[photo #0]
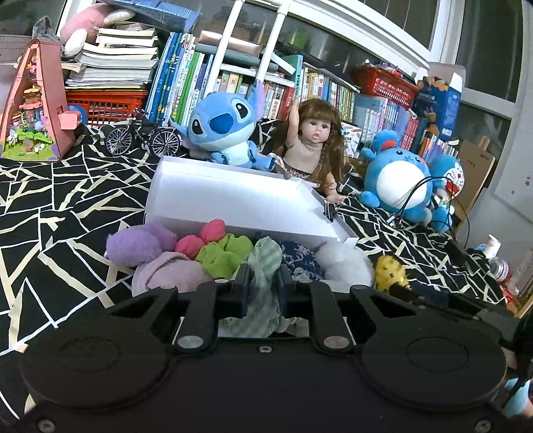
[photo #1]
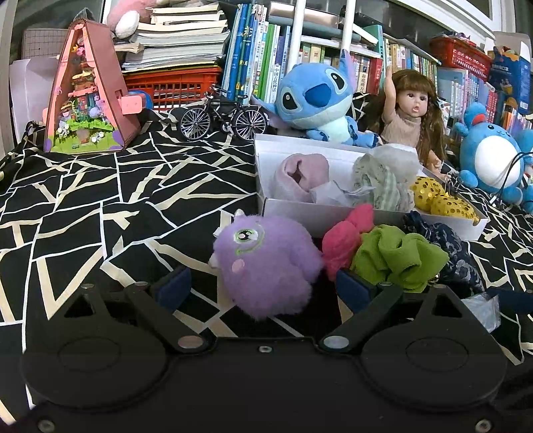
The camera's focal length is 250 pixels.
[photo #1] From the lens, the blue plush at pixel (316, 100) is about 384 mm away.
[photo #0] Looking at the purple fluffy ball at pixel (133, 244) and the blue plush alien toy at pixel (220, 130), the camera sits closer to the purple fluffy ball.
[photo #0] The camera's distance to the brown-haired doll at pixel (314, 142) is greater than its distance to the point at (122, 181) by 192 mm.
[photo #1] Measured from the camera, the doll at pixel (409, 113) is 421 mm away.
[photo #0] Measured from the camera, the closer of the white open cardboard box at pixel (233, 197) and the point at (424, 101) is the white open cardboard box at pixel (233, 197).
